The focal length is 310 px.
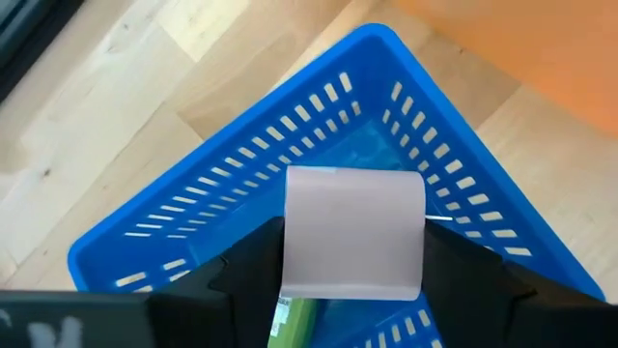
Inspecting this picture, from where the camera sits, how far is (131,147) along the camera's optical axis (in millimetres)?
177

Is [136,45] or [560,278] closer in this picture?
[560,278]

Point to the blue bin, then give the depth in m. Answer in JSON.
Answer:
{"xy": [193, 222], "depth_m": 0.154}

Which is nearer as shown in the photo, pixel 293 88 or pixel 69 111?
pixel 293 88

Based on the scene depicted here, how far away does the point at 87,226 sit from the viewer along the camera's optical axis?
0.18 meters

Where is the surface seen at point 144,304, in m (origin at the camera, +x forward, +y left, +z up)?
(0.035, 0.019, -0.015)

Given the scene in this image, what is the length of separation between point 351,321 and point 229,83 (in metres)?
0.14

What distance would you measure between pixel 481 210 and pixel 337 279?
0.192ft

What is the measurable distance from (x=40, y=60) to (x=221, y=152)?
0.17m

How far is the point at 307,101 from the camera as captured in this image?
11.6 centimetres

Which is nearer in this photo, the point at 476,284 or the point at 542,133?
the point at 476,284

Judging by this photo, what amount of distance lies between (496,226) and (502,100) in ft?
0.23

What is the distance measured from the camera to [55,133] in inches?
7.38

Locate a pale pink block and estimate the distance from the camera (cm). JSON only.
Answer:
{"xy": [353, 227], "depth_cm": 9.3}

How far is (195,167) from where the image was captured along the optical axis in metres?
0.12

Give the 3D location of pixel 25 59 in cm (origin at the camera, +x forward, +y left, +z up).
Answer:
(19.9, 18.4, 7.6)

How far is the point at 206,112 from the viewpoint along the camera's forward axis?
0.17m

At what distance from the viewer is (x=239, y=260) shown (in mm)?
72

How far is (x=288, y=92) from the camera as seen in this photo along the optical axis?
0.11 metres
